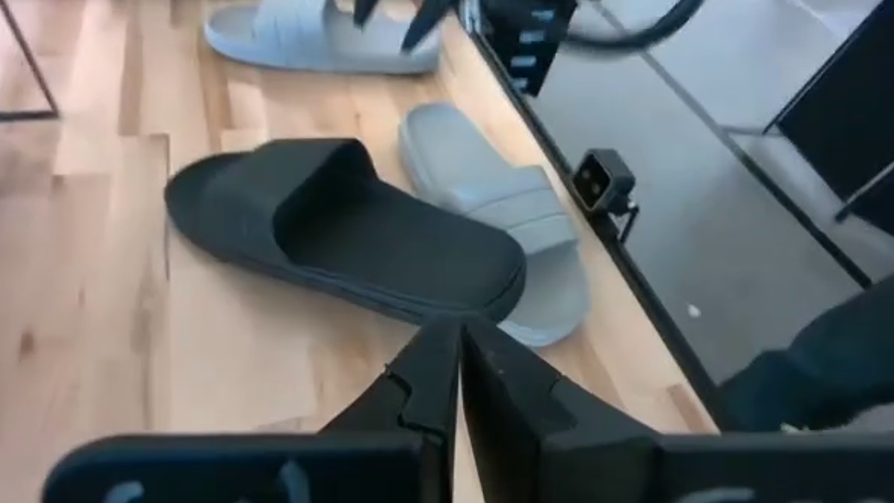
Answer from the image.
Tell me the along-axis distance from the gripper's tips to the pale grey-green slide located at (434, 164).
About 392 millimetres.

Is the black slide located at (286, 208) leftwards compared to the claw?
Yes.

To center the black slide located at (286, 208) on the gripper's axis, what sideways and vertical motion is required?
Left by 103 millimetres / down by 40 millimetres.

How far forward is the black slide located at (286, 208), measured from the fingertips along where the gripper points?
About 245 millimetres.

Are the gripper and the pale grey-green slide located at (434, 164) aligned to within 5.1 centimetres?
Yes.

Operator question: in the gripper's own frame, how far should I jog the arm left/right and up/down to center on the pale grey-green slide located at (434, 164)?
Right by 9 millimetres / down by 36 millimetres.

